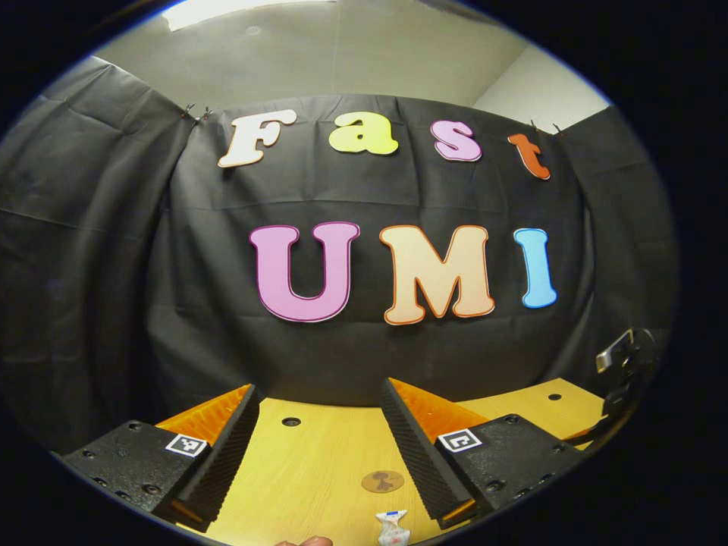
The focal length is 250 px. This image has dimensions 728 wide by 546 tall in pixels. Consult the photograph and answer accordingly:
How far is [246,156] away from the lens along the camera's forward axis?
77.1 centimetres

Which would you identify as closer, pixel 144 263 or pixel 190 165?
pixel 144 263

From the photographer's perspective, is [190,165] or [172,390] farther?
[190,165]

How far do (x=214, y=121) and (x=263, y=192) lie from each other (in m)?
0.72

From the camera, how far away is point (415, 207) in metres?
0.72

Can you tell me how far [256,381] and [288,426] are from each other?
0.22m

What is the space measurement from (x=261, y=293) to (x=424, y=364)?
0.53 m

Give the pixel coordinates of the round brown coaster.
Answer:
(382, 481)

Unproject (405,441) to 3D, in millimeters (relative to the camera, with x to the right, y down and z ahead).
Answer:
(26, 94, 93)

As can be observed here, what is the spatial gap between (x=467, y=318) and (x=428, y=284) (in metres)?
0.17

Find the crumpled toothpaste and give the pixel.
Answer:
[392, 525]

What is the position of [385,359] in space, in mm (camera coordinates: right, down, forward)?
(70, 278, 652)

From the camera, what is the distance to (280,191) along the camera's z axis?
72.3 cm

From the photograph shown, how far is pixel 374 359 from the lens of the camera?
0.65 m

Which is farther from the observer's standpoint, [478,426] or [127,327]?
[127,327]

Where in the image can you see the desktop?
(318, 471)

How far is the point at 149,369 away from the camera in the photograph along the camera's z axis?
0.52 m

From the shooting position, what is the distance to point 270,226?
2.262 feet

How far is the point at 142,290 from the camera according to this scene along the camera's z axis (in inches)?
21.83

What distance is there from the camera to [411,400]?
12.2cm
